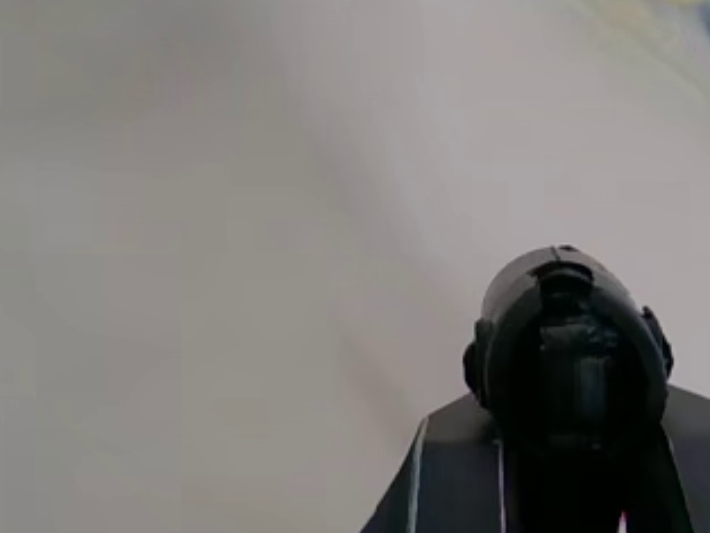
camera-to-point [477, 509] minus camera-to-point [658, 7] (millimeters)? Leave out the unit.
-307

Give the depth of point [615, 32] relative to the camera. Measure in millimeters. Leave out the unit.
362

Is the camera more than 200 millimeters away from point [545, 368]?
No.

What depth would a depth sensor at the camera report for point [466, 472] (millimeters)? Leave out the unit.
75

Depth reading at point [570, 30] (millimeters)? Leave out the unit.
351

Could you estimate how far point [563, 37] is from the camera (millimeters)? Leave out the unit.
347

